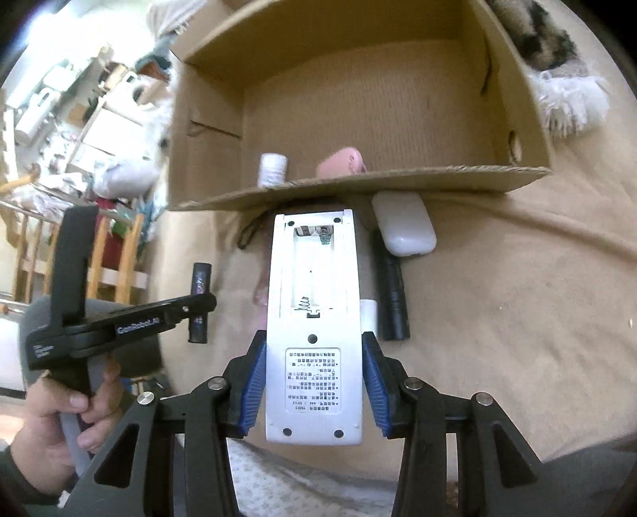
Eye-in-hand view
Carrying the cardboard box at (421, 85) to the white case at (313, 381) means a horizontal move to the left in the frame.
the depth move for the white case at (313, 381) to reach the cardboard box at (421, 85), relative to the camera, is farther
the on-screen vertical direction for getting the white case at (313, 381) to the cardboard box at (421, 85) is up
